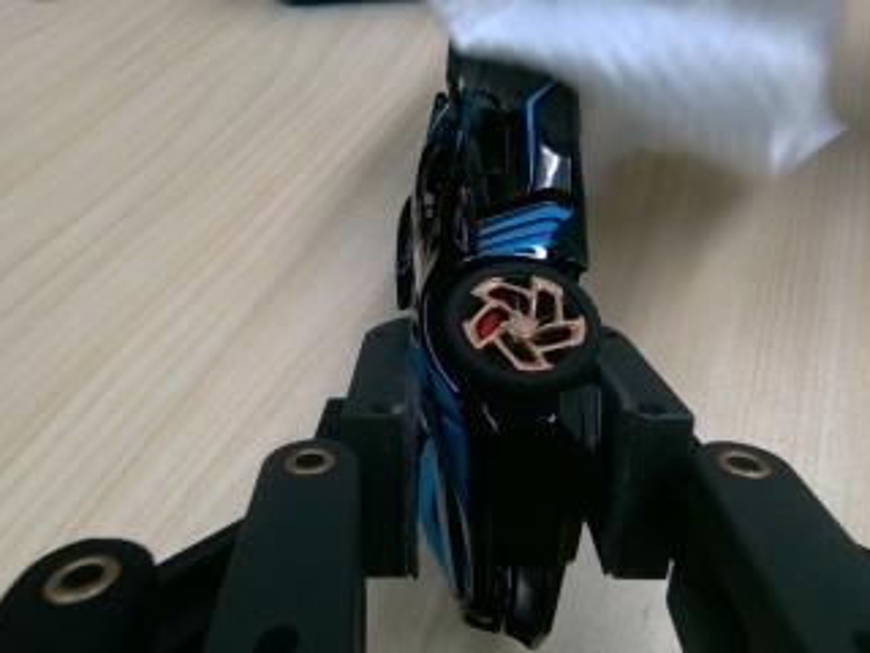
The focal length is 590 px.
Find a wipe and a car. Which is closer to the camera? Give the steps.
Wipe: pixel (694, 74), depth ≈ 12.7 cm
Car: pixel (490, 265), depth ≈ 8.3 cm
Compare the depths: 8.3 < 12.7
Closer: car
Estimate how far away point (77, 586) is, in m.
0.056
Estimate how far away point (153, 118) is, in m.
0.229
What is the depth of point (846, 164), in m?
0.197
